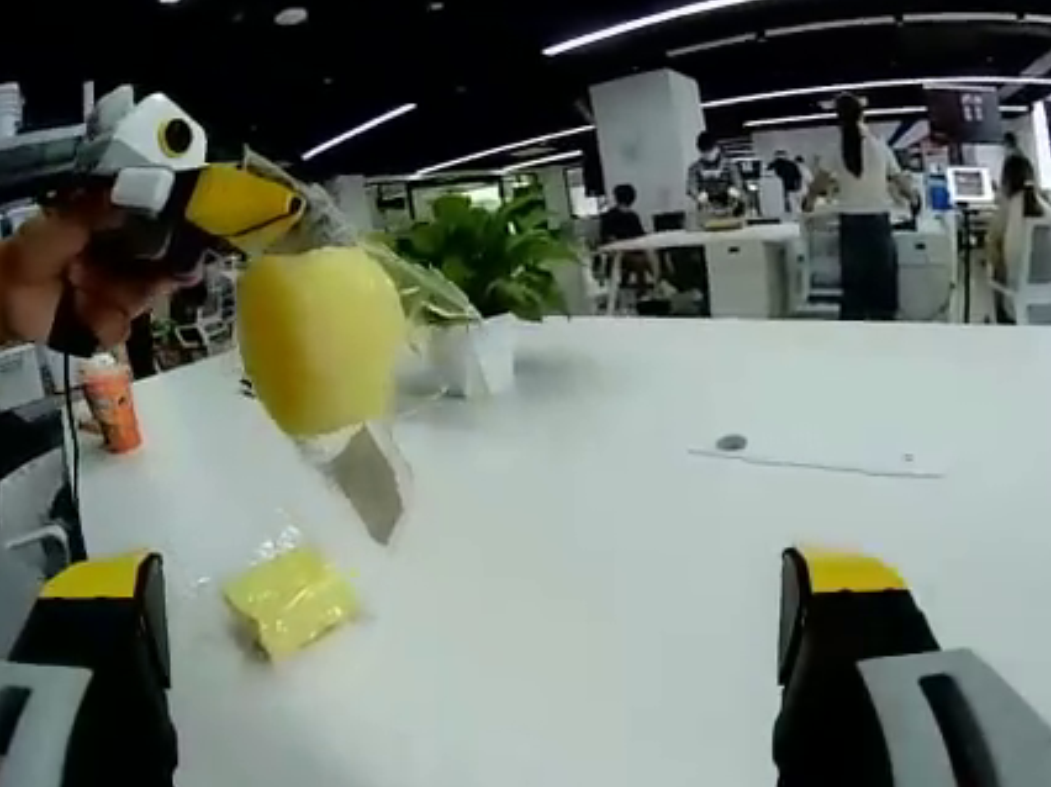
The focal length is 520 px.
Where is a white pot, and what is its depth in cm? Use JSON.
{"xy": [472, 354], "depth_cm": 82.1}
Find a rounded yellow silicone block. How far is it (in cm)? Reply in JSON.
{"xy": [324, 329], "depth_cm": 18.5}
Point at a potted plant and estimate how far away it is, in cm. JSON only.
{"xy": [499, 252], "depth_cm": 78.8}
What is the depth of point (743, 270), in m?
2.826
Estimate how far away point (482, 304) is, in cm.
80.3
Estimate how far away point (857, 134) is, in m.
1.958
